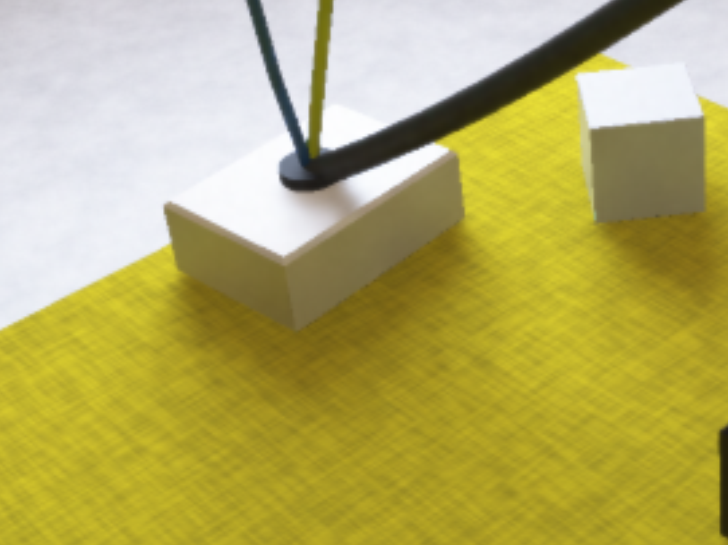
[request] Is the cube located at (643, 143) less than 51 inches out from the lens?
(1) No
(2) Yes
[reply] (2)
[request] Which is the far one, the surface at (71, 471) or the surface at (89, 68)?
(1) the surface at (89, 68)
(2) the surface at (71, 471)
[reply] (1)
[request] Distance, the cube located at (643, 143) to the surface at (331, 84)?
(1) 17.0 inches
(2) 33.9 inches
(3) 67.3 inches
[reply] (3)
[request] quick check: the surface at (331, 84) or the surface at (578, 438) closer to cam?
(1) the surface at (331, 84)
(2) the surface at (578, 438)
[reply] (2)
